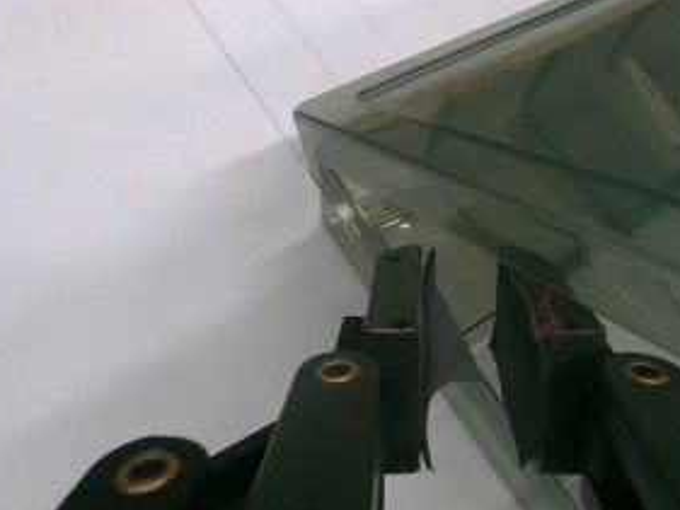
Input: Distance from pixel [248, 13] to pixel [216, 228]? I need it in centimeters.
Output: 9.7 centimetres
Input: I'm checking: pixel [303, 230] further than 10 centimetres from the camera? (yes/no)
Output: yes
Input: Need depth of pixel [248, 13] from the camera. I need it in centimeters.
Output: 21.9 centimetres
